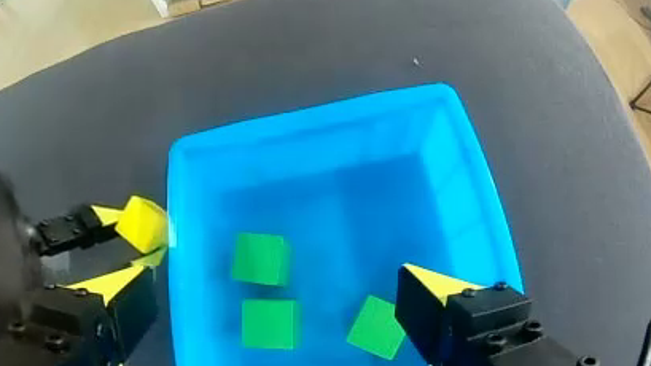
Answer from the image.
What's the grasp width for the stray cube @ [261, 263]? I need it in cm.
3.2 cm

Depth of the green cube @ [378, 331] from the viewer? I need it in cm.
15.8 cm

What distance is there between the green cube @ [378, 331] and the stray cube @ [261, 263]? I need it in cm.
7.7 cm

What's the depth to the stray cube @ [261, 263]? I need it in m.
0.189 m

